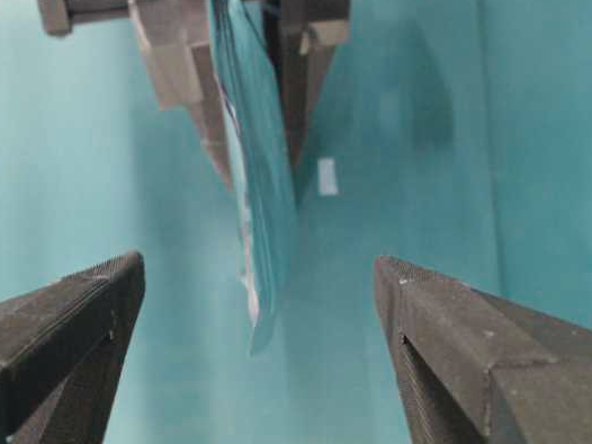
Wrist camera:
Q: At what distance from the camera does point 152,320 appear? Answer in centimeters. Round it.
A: 36 centimeters
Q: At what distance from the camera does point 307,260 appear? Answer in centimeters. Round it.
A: 37 centimeters
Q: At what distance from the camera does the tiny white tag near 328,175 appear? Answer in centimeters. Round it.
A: 37 centimeters
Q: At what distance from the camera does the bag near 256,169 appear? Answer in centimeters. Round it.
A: 22 centimeters
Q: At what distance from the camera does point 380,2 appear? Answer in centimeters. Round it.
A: 38 centimeters
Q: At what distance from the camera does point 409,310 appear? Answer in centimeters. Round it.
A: 13 centimeters
